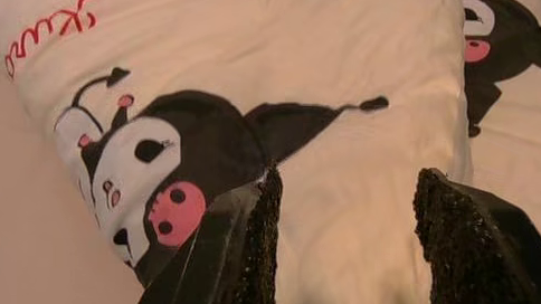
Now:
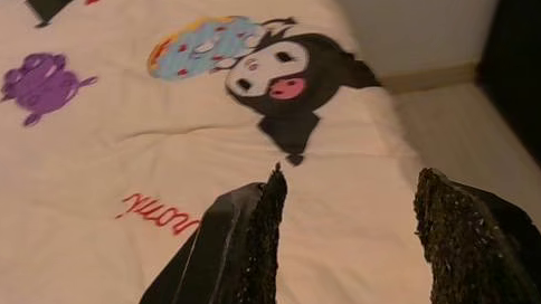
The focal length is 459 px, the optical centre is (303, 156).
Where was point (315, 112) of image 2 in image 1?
[497, 84]
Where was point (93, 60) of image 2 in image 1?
out of view
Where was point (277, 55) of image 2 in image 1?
[463, 10]
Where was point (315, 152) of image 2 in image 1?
[491, 128]
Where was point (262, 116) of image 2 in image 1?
hidden
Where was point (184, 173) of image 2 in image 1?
hidden
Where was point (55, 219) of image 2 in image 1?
hidden
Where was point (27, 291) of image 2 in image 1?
hidden
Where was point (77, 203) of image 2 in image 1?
hidden
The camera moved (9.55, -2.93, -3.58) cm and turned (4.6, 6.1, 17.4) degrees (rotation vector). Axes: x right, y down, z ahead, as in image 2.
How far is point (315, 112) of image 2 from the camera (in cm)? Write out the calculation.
In image 1: (497, 84)
Lens distortion: small
Without the rotation = (497, 84) rotated by (-4.6, -6.1, -17.4) degrees = (417, 78)
Disparity in x = 417 − 315 = 102 px
Pixels from centre = 417 − 303 = 114 px
Depth = (focal length × move right − pixels from centre × move ahead) ÷ disparity = (459 × 9.55 − 114 × (-3.58)) ÷ 102 = (4383.45 − (-408.12)) ÷ 102 = 4791.57 ÷ 102 = 47.0 cm
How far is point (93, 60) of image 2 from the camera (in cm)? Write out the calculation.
In image 1: out of view, so can't triangulate
Depth by eye ≈ 55.5 cm
